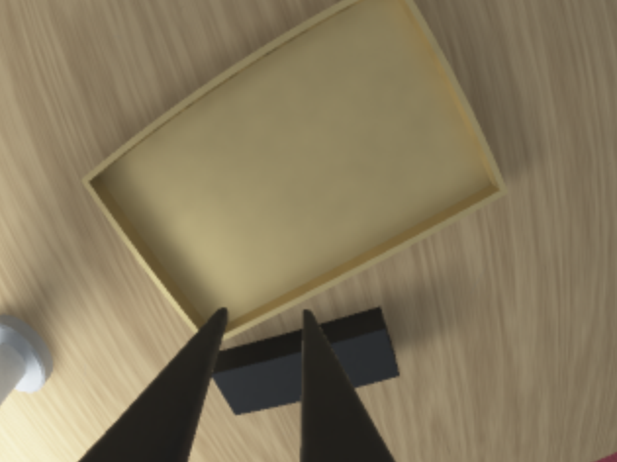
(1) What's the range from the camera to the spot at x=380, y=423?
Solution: 0.393 metres.
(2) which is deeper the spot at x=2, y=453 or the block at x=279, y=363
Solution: Looks like the spot at x=2, y=453.
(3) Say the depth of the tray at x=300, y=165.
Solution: Its depth is about 0.304 metres.
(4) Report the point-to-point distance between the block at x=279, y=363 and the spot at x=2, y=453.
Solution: About 0.485 metres, straight-line.
